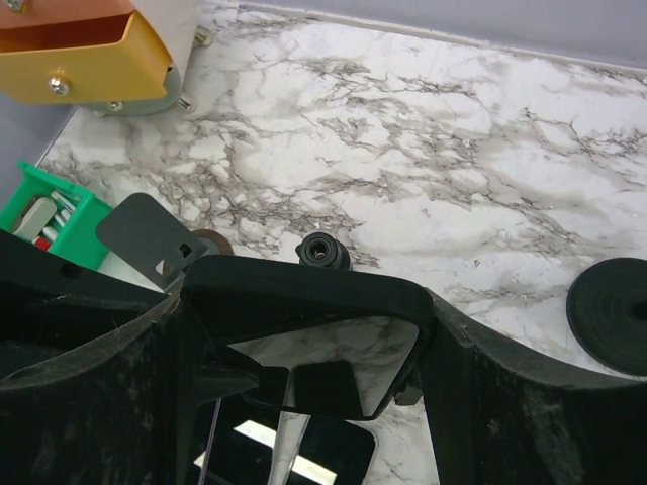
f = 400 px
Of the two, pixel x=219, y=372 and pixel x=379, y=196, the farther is pixel x=379, y=196.
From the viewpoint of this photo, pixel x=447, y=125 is 49.0 centimetres away.
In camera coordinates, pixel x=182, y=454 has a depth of 11.3 centimetres.
